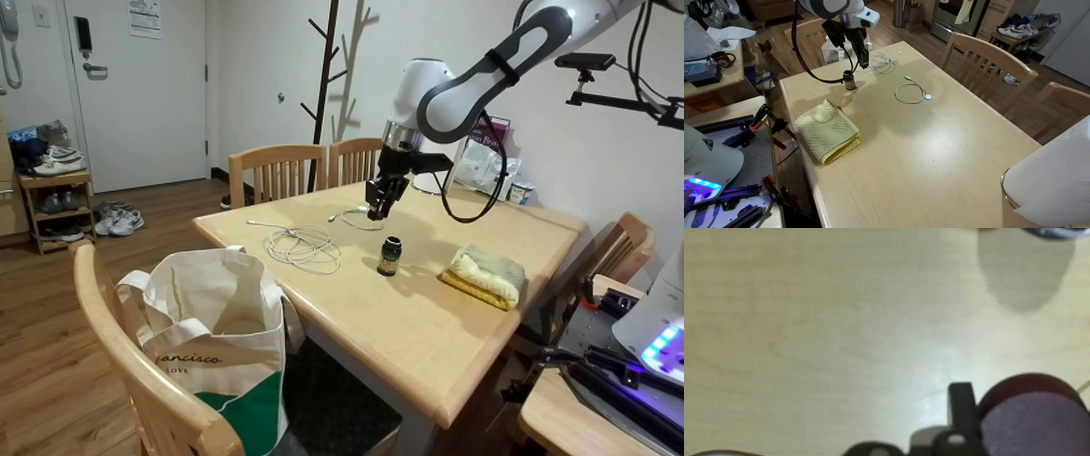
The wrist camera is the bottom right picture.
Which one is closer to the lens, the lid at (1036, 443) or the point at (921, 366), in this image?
the lid at (1036, 443)
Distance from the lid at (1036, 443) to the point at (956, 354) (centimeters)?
approx. 12.5 centimeters
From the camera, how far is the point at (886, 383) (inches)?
approx. 11.4 inches
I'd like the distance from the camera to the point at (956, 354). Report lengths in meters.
approx. 0.281 meters
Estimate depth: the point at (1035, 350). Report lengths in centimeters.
approx. 27.7 centimeters
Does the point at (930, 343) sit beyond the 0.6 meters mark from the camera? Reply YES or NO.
NO
